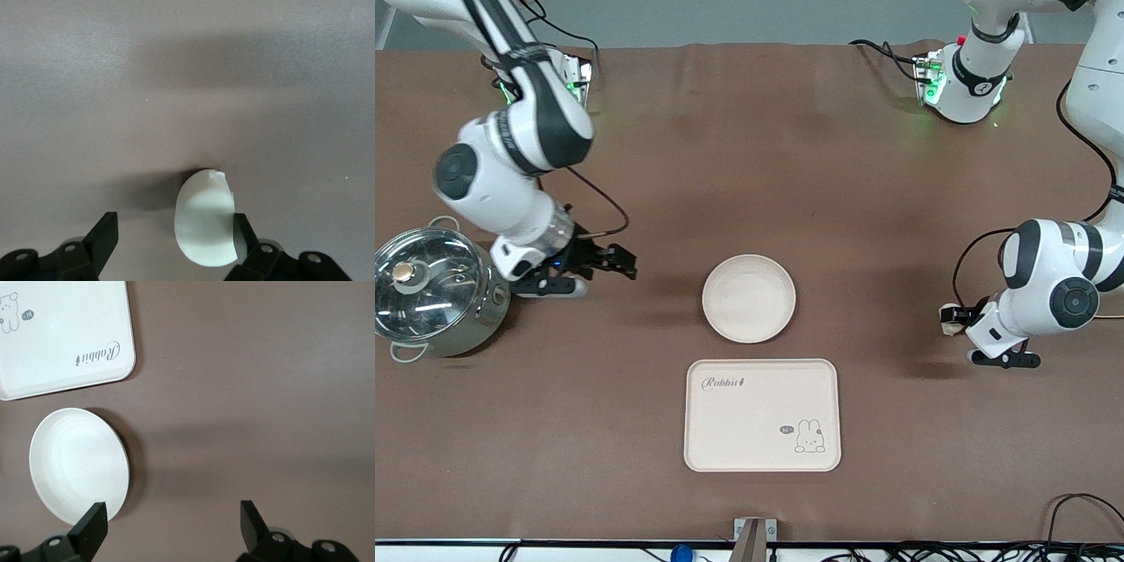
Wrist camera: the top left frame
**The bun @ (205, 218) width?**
Approximately 3.8 cm

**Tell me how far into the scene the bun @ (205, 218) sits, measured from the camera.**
Approximately 14.2 cm

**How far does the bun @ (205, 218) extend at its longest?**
Approximately 6.4 cm

